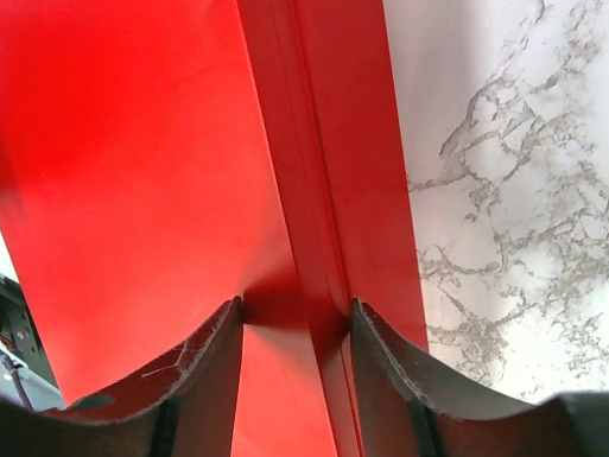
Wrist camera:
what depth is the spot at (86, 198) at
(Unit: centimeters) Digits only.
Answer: 18.3
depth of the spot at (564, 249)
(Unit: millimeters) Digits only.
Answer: 161
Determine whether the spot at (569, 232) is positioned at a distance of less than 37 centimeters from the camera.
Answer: Yes.
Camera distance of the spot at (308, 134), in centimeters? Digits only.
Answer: 13.0
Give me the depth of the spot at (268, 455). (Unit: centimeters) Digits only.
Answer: 16.6
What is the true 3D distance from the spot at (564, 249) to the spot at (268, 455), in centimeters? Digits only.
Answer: 12.8
